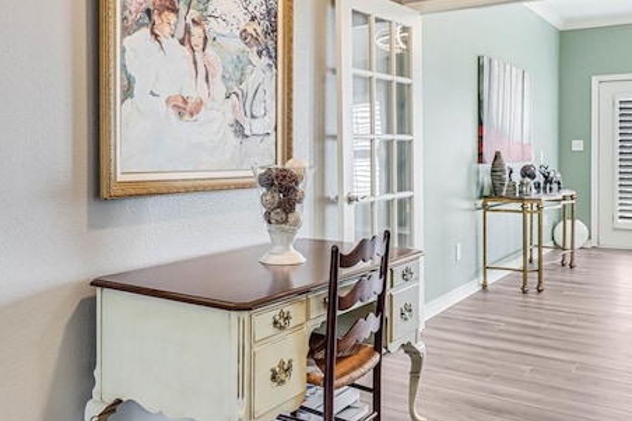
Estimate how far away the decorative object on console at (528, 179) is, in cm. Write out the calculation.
Endpoints: (528, 163), (528, 196)
True size ≈ 29.2 cm
Size in pixels = 196 - 163 = 33 px
Focal length ≈ 620 px
Depth = focal length * true size / size in pixels = 620 * 29.2 / 33 = 548.6 cm
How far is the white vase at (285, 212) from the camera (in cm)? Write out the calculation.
Endpoints: (291, 157), (291, 266)
True size ≈ 37.0 cm
Size in pixels = 266 - 157 = 109 px
Depth = focal length * true size / size in pixels = 620 * 37.0 / 109 = 210.5 cm
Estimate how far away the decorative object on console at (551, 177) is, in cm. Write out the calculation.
Endpoints: (547, 165), (547, 193)
True size ≈ 27.6 cm
Size in pixels = 193 - 165 = 28 px
Depth = focal length * true size / size in pixels = 620 * 27.6 / 28 = 611.1 cm
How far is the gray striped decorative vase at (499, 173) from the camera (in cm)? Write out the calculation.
Endpoints: (497, 150), (500, 196)
True size ≈ 39.0 cm
Size in pixels = sqrt((500 - 497)^2 + (196 - 150)^2) = 46 px
Depth = focal length * true size / size in pixels = 620 * 39.0 / 46 = 525.7 cm
